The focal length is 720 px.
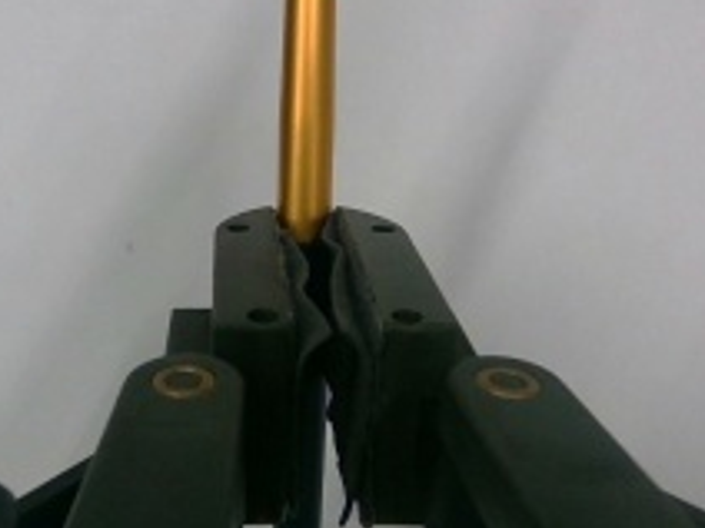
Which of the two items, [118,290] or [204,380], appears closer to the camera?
[204,380]

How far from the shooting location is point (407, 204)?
0.16 metres

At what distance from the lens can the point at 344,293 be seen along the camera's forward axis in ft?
0.33

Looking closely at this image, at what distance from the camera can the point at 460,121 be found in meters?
0.16

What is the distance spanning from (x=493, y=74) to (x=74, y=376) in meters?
0.11

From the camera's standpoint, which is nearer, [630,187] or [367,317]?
[367,317]

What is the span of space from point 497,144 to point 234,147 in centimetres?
5.7

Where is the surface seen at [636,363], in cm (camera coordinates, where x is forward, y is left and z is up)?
(15.1, -5.6, -2.0)

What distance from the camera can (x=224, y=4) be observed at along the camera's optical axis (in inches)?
6.60

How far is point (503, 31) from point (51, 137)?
0.344 feet

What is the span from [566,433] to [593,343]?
86 millimetres

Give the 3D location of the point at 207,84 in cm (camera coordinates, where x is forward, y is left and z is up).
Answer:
(16.5, 3.4, 4.1)

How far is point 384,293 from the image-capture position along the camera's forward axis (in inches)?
3.56

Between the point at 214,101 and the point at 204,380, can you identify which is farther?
the point at 214,101

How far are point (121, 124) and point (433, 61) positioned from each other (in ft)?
0.24

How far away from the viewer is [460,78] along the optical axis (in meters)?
0.16

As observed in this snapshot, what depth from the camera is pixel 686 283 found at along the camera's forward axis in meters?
0.15

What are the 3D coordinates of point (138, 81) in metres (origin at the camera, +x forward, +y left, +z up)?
(0.166, 0.050, 0.043)

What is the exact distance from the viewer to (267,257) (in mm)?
101

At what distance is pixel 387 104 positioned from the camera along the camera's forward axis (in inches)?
6.39
